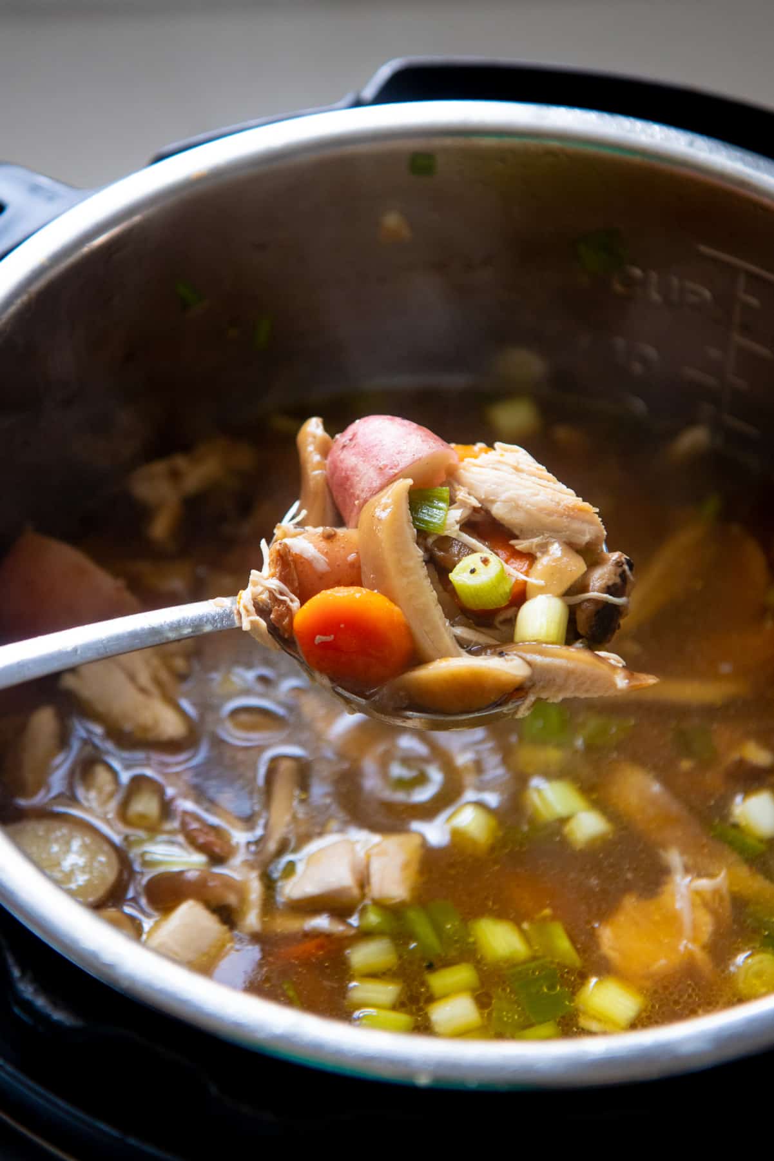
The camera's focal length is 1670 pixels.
**Along the viewing direction, how far away is the carrot slice at pixel (354,636)?**
14.4 in

**How far off is the red potato half at pixel (383,460) from whoever took this picture?**
15.1 in

**From where this photo was taken, how far away is the sliced mushroom at pixel (401,570)?**
14.5 in

**how far is the chicken chunk at pixel (529,497) from the sliced mushroom at pixel (401,570) in real life**
1.4 in

